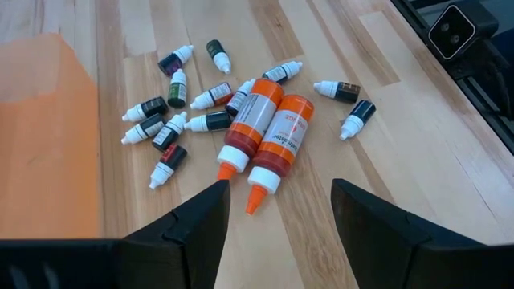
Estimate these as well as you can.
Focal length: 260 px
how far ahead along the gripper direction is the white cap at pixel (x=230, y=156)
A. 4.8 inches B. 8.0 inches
A

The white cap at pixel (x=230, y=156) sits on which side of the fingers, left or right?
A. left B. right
A

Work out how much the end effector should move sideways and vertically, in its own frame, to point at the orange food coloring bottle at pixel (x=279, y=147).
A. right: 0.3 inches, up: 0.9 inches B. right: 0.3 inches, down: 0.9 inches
B

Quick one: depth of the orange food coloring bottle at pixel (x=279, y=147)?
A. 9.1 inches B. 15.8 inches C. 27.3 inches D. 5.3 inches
A

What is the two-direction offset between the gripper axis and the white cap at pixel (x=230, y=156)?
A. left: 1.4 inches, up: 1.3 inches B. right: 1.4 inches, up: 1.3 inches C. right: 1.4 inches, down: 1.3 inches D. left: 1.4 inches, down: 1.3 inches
D

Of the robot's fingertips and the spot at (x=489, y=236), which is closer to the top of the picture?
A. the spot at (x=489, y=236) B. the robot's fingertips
B

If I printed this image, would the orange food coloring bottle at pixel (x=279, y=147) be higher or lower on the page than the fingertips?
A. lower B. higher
B

